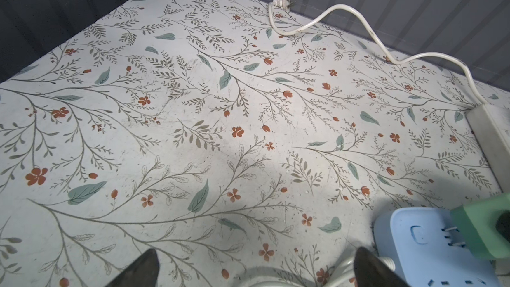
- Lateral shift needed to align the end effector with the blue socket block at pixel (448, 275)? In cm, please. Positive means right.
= +18
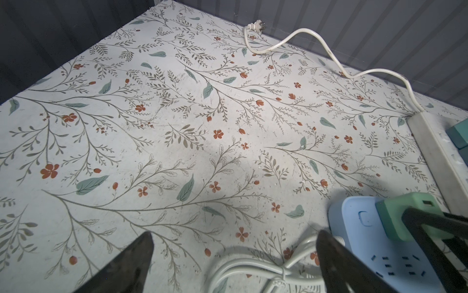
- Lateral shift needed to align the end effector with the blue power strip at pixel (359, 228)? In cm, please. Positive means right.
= +15
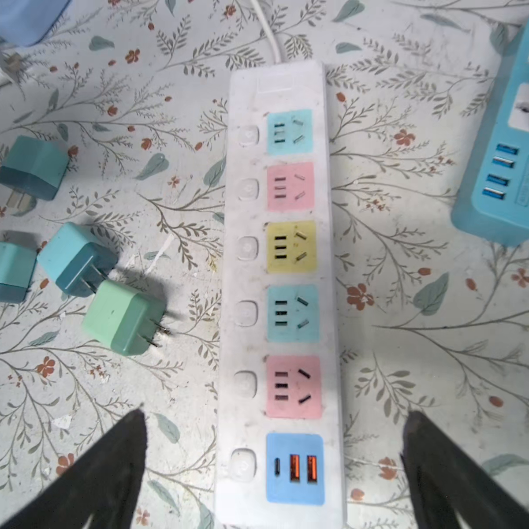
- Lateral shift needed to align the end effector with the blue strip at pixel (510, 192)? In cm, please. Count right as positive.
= +15
